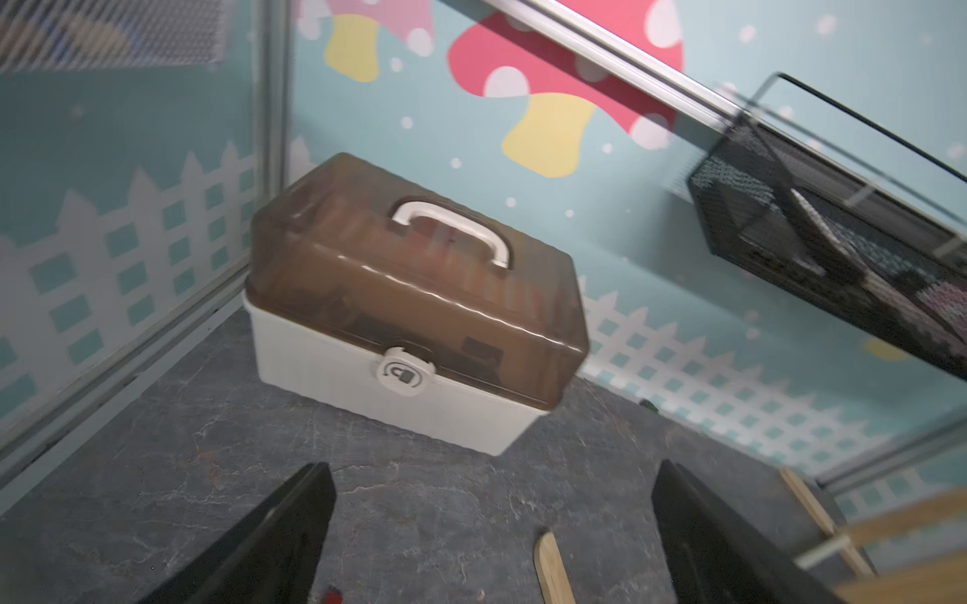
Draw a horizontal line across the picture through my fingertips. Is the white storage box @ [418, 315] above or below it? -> Above
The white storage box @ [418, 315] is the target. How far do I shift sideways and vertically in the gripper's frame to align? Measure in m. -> Left: 0.060 m / down: 0.058 m
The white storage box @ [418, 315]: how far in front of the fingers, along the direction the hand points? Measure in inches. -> Approx. 7.4 in
